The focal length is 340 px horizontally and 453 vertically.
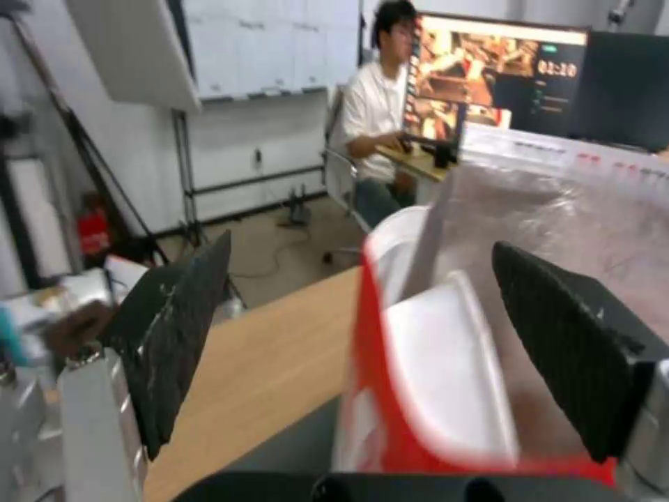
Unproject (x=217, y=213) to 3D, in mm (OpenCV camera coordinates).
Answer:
(-1009, -258, 2908)

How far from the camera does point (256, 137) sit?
292.1 centimetres

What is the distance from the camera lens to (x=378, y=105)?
78.15 inches

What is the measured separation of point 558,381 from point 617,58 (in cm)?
208.3

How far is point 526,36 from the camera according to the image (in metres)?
1.219

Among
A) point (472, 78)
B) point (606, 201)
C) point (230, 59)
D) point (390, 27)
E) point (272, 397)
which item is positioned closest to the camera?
point (606, 201)

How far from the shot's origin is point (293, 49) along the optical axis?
109.11 inches

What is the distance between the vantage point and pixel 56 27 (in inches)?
77.80

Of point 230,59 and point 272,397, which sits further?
point 230,59

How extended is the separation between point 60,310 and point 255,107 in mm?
2171

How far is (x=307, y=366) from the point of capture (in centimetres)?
59.6

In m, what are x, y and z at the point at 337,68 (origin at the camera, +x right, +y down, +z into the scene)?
(0.024, -1.271, 3.095)

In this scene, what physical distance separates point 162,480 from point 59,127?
238.9cm

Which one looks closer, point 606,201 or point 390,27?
point 606,201

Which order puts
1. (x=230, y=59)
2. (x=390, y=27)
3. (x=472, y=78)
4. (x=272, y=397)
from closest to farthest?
(x=272, y=397), (x=472, y=78), (x=390, y=27), (x=230, y=59)

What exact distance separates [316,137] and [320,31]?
0.700m

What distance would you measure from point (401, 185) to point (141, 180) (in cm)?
191.2

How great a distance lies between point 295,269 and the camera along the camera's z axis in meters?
2.565

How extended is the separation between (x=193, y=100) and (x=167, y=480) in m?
1.258

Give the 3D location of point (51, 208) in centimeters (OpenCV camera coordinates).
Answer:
(-113.7, -13.5, 133.7)

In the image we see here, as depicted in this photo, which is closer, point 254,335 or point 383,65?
point 254,335

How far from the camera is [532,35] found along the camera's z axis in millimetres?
1216

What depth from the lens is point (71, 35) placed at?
202.2cm
